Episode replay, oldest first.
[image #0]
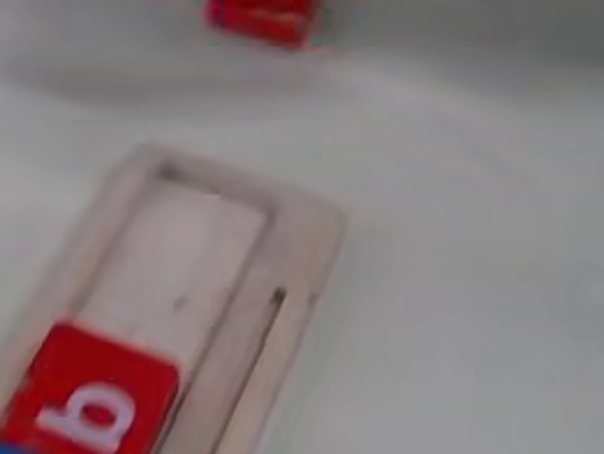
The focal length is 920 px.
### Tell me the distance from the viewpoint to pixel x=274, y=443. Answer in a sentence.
In camera coordinates, pixel x=274, y=443 has a depth of 0.185 meters.

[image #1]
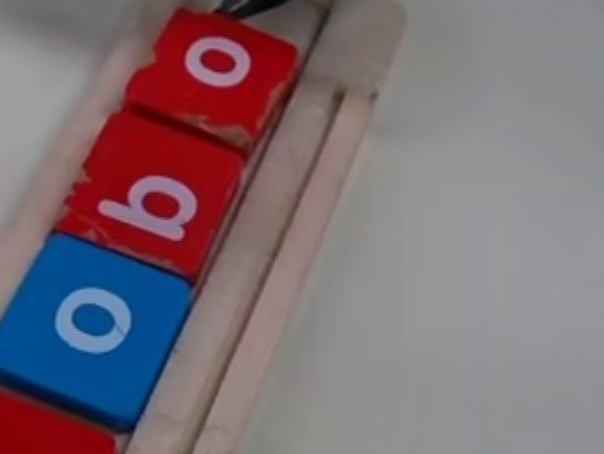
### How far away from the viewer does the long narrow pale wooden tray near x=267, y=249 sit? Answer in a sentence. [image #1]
The long narrow pale wooden tray near x=267, y=249 has a depth from the camera of 0.182 meters.

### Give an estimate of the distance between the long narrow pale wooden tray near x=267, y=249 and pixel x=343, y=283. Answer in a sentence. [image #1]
From the long narrow pale wooden tray near x=267, y=249 to pixel x=343, y=283 it is 0.017 meters.

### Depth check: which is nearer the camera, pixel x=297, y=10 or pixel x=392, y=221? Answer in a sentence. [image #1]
Looking at pixel x=297, y=10 and pixel x=392, y=221, the camera sits closer to pixel x=392, y=221.

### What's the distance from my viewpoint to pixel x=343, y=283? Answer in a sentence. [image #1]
The distance between the lens and pixel x=343, y=283 is 0.177 meters.

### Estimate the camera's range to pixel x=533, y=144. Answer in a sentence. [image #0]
Relative to the camera, pixel x=533, y=144 sits at a depth of 0.255 meters.

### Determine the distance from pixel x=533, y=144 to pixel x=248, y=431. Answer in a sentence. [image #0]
Pixel x=248, y=431 lies at a distance from pixel x=533, y=144 of about 0.119 meters.

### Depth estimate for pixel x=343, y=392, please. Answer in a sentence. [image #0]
The camera sees pixel x=343, y=392 at a depth of 0.195 meters.

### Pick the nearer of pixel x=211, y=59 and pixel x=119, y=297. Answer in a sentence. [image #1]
Pixel x=211, y=59 and pixel x=119, y=297 differ in depth, and the closer of them is pixel x=119, y=297.

